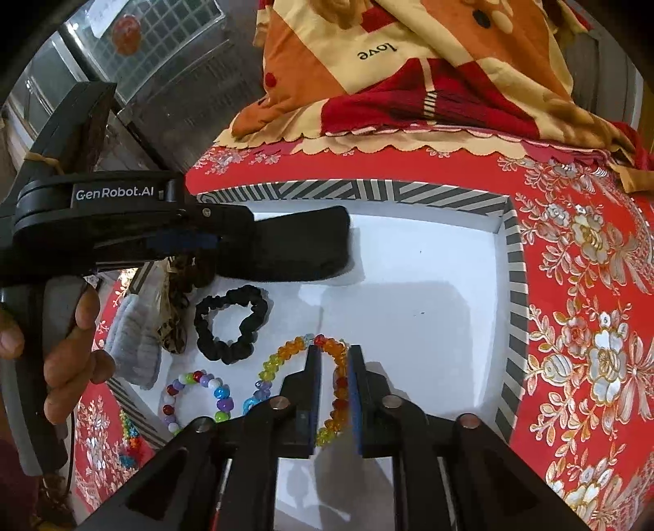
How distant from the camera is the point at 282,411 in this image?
7.2 centimetres

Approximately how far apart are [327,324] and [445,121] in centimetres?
26.6

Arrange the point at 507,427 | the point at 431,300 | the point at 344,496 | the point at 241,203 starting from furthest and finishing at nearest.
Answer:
the point at 241,203 → the point at 431,300 → the point at 344,496 → the point at 507,427

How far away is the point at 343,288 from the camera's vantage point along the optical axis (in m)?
0.170

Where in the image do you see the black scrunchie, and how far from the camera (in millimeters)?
[231,322], 187 millimeters

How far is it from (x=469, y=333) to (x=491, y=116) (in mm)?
264

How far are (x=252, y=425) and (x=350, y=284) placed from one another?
12.0 cm

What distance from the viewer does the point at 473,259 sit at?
149mm

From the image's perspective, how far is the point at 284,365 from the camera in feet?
0.514

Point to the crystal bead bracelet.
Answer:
(341,384)

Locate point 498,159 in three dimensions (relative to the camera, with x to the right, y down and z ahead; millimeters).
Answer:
(170, -132, 188)

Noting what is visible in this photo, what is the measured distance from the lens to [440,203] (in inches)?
6.05

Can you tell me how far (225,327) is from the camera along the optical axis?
0.611 ft

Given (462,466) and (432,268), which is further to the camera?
(432,268)

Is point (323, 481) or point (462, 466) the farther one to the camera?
point (323, 481)

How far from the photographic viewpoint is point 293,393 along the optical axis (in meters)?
0.084

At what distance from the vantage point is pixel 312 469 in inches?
4.72

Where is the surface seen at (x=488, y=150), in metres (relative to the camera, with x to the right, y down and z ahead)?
(0.165, -0.146, 0.194)
